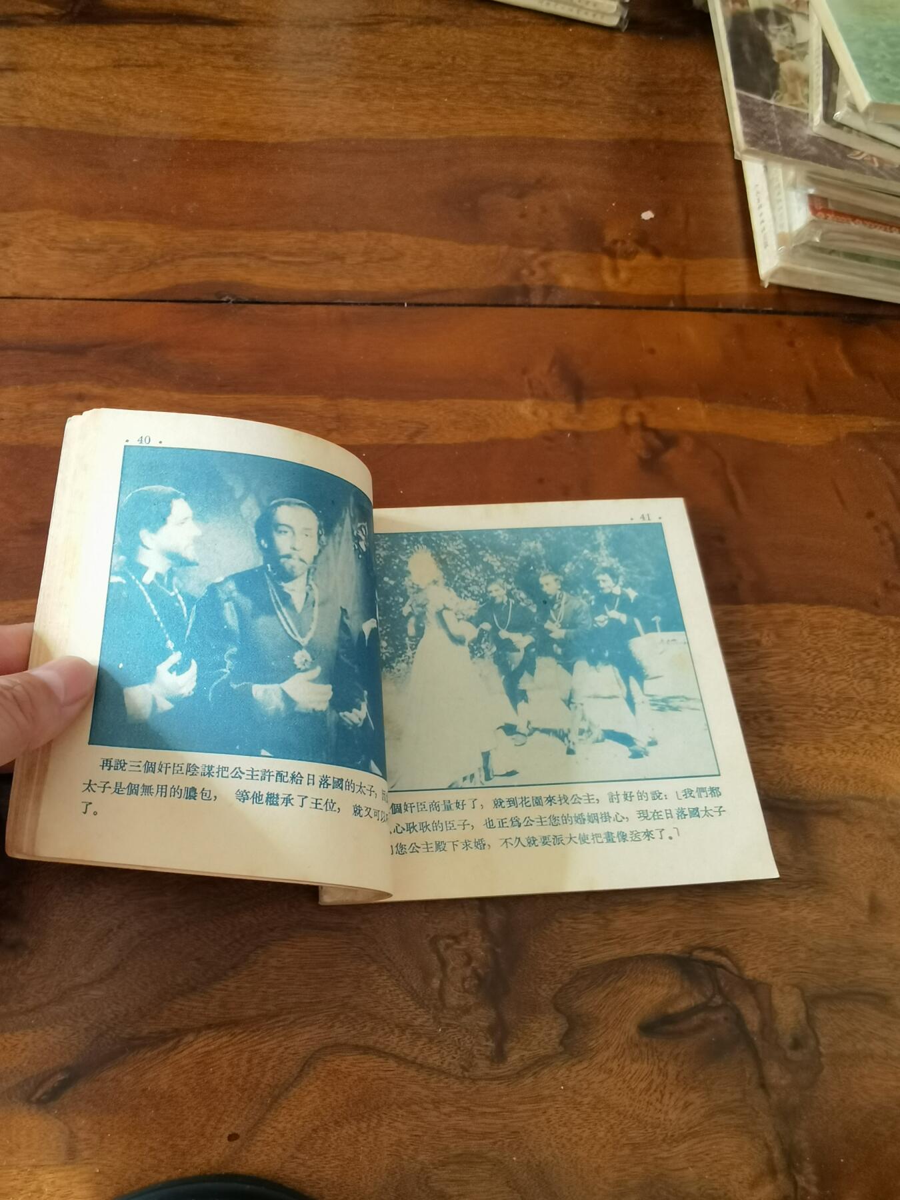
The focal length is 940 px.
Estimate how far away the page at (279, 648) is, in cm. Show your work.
Edges: (203, 417), (203, 876)
Real size ≈ 13.0 cm
Apparent size = 876 - 417 = 459 px
Distance = focal length × real size / apparent size = 940 × 13.0 / 459 = 26.6 cm
